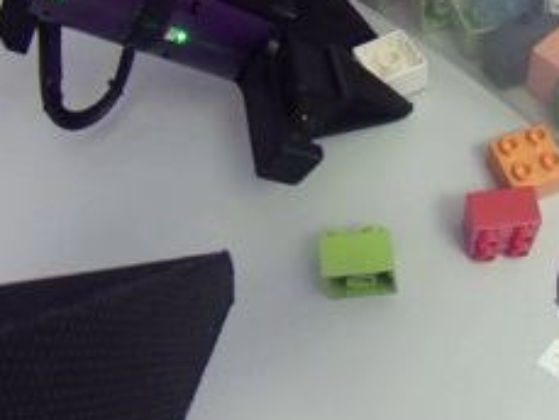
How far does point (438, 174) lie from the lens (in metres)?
0.278

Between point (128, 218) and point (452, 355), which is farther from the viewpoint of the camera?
point (128, 218)

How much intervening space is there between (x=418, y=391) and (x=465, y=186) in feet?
0.352

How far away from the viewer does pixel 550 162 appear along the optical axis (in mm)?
243

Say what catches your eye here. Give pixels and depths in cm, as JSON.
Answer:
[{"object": "green brick", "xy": [355, 260], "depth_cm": 23.4}]

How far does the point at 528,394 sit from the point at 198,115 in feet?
0.782

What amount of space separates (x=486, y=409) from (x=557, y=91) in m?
0.152

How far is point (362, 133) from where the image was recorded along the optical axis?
0.985 ft

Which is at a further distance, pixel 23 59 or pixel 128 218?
pixel 23 59

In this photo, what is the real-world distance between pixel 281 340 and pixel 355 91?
12.2 cm

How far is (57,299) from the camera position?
64 millimetres

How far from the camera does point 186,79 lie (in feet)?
1.151

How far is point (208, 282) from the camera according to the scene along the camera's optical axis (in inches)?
3.85

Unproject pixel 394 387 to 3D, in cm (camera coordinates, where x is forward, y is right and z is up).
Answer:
(23.5, 4.7, -8.0)

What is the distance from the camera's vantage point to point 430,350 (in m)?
0.239

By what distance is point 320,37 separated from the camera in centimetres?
29.2

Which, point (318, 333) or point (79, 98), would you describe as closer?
point (318, 333)

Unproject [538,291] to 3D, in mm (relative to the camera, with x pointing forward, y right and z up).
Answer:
(236, 117, -41)
